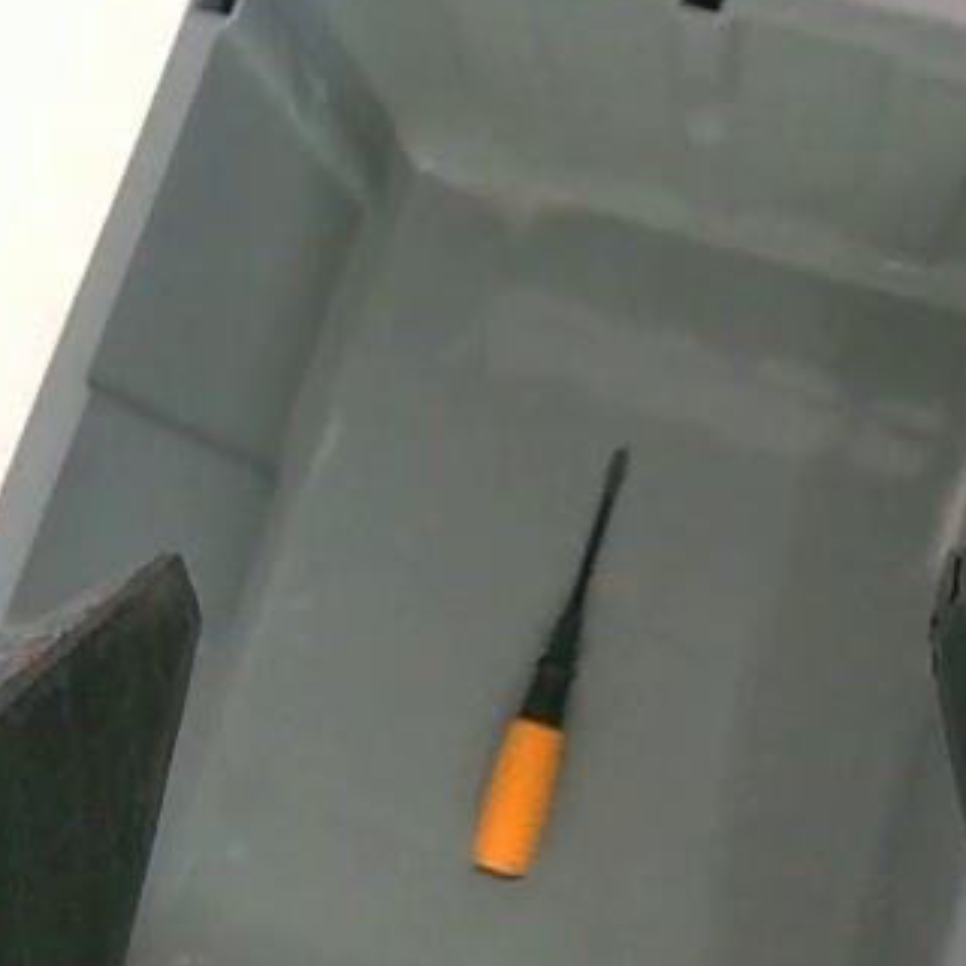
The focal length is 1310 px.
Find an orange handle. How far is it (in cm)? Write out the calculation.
Pixel: (532, 744)
Edge pixels: (498, 872), (538, 724)
Size in the image = √((538 - 498)² + (872 - 724)²) = 153 px
True size ≈ 5.3 cm
Distance from the camera = focal length · true size / size in the image = 1310 · 5.3 / 153 = 45.4 cm
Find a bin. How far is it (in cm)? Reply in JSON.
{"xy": [578, 200], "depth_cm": 52.0}
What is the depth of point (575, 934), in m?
0.471
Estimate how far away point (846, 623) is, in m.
0.480
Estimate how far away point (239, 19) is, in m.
0.382
